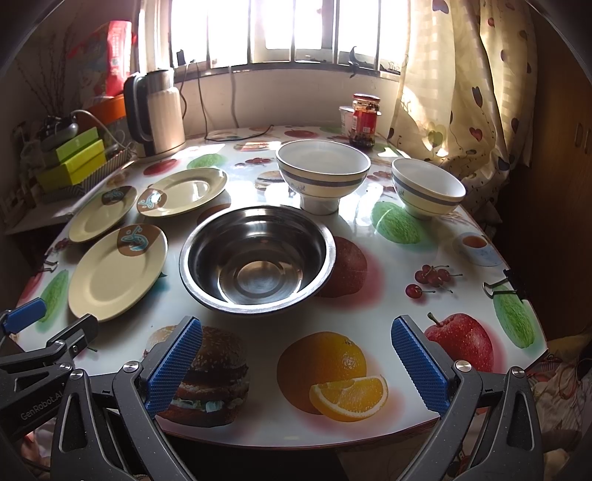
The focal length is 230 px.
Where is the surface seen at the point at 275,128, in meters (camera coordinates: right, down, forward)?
(-0.061, -0.376, 0.627)

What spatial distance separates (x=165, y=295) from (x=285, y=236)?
132 mm

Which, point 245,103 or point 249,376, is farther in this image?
point 245,103

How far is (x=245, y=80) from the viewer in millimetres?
578

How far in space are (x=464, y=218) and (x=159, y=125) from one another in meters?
0.669

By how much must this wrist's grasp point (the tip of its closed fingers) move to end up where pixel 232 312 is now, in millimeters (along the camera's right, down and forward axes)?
(-41, 2, 8)

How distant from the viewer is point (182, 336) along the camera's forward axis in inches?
3.43

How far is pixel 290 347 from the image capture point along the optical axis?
0.526ft

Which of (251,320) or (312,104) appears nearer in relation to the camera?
(251,320)

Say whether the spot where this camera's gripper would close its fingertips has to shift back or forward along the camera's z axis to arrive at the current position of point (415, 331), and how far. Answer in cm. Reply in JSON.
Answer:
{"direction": "back", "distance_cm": 4.2}

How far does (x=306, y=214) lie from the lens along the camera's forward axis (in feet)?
0.700

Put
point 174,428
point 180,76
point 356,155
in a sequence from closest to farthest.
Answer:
point 174,428 < point 356,155 < point 180,76

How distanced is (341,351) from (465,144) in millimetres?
703

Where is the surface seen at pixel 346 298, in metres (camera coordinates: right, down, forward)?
(0.045, 0.042, 0.193)

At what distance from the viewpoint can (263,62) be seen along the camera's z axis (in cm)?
54.6

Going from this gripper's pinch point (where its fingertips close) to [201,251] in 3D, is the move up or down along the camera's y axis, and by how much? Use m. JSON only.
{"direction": "up", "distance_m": 0.036}

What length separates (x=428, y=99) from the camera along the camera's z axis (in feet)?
1.516

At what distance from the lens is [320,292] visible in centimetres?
19.8

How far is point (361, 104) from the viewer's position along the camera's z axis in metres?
0.429

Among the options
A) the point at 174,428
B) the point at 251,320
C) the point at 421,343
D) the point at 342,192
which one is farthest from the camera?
the point at 342,192

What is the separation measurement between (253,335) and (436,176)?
1.078 feet

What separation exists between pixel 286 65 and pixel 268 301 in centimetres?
73.5

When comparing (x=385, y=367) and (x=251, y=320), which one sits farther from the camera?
(x=251, y=320)

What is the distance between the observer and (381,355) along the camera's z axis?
15.3 centimetres

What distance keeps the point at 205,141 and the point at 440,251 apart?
616mm

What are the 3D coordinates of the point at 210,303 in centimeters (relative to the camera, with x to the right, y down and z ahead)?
(-5.6, 3.5, 14.0)

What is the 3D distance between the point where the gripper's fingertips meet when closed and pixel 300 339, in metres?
0.048
